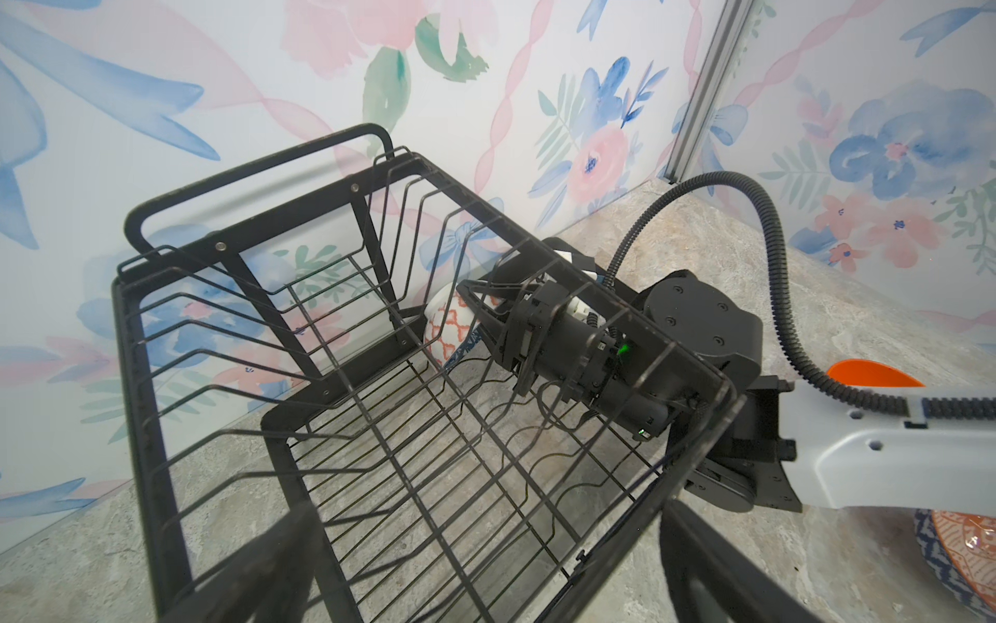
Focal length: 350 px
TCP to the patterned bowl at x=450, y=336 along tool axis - 9.0 in
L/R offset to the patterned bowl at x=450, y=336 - 1.3 in left
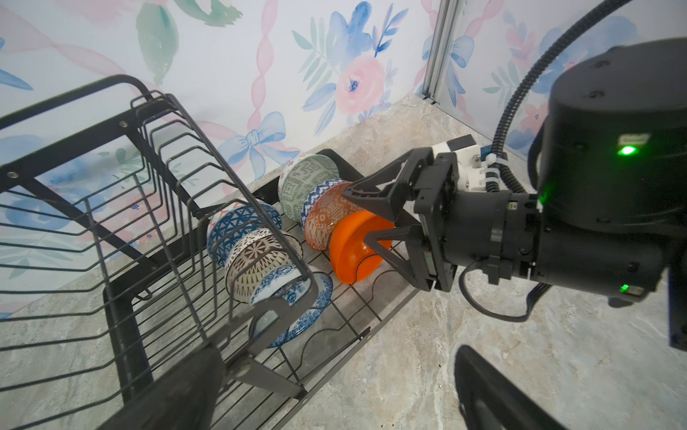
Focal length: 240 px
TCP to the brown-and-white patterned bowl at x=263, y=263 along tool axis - 7.9 in
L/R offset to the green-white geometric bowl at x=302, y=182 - 2.0 in left
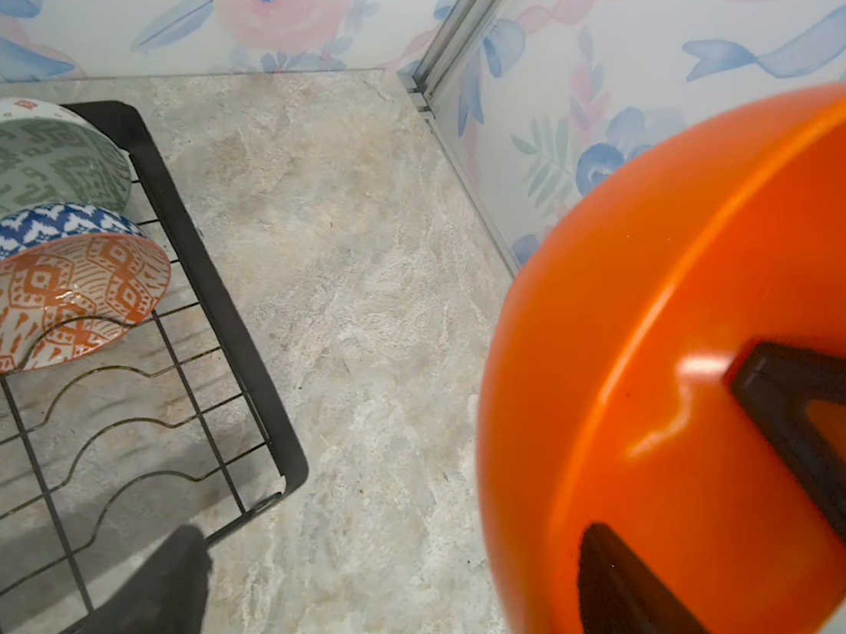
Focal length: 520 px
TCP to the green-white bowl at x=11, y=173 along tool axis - 10.9 in
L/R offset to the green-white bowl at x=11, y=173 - 10.0 in left
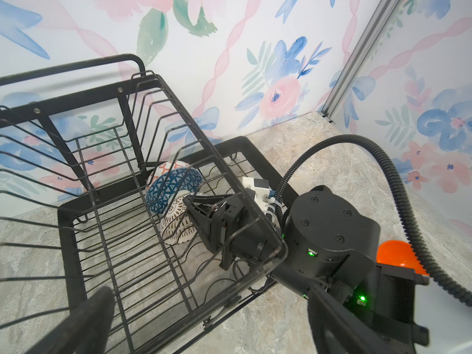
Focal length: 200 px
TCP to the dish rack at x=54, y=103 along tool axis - 7.4 in
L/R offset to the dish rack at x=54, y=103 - 7.1 in left
